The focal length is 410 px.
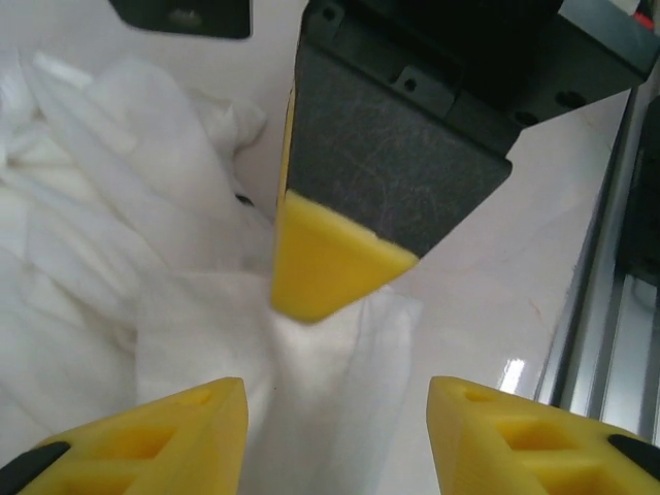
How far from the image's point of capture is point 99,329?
18.0 centimetres

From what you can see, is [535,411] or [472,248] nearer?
[535,411]

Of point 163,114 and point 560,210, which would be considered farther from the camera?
point 560,210

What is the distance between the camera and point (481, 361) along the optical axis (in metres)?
0.243

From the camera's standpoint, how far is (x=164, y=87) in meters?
0.271

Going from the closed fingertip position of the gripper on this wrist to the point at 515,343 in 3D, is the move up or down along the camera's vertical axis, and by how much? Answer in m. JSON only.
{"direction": "down", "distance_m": 0.025}

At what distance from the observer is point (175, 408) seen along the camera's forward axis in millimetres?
76

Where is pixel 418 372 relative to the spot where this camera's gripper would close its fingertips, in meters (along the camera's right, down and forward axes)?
(0.050, 0.039, 0.144)

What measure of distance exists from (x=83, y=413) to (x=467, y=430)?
16.3 centimetres

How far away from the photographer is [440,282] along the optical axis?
0.877ft

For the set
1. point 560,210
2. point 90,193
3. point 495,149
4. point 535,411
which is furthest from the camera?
point 560,210

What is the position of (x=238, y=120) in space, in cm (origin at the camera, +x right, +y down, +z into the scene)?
(-7.3, -10.1, 32.4)

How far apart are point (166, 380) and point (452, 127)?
0.435ft

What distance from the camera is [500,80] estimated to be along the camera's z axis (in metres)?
0.099

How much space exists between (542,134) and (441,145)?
0.297 m

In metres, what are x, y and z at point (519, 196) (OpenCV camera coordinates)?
(0.143, -0.038, 0.306)

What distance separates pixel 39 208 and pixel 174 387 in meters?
0.143

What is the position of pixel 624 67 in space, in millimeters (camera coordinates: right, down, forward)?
(58, -35, 79)

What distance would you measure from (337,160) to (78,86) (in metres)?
0.317

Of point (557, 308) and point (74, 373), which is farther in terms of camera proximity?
point (557, 308)

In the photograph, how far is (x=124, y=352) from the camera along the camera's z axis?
0.176 metres

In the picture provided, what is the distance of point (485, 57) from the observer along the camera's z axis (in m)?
0.096

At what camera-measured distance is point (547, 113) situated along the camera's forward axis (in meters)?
0.100

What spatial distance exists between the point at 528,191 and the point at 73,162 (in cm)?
31.4

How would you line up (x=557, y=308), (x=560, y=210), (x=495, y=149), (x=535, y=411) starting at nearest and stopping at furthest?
1. (x=535, y=411)
2. (x=495, y=149)
3. (x=557, y=308)
4. (x=560, y=210)

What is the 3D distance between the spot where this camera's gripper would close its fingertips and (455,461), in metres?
0.029

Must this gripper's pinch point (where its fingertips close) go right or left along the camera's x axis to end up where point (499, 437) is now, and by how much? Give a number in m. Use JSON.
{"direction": "right", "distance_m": 0.026}
